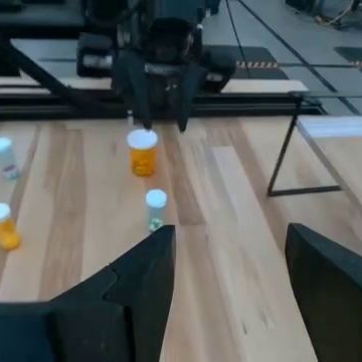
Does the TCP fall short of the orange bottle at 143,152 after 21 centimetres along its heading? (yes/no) Yes
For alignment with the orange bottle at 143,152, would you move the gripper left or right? Left
